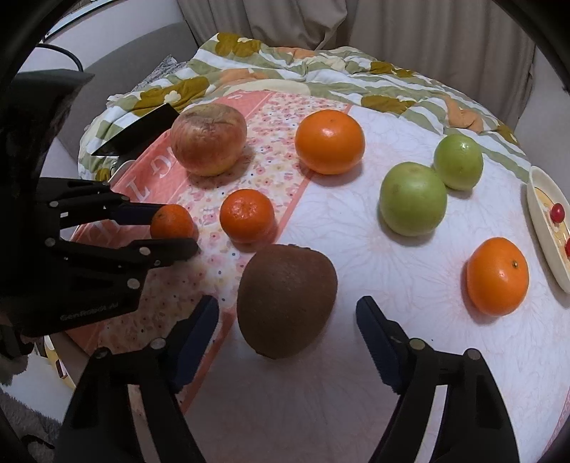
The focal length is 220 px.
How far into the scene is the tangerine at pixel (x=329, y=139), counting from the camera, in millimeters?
I'd say 144 mm.

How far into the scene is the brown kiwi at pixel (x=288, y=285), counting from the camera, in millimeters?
I'd say 100 mm.

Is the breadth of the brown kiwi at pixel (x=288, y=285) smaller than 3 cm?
no

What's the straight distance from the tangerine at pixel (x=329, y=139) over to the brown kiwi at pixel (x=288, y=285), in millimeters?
That's roughly 109 mm.

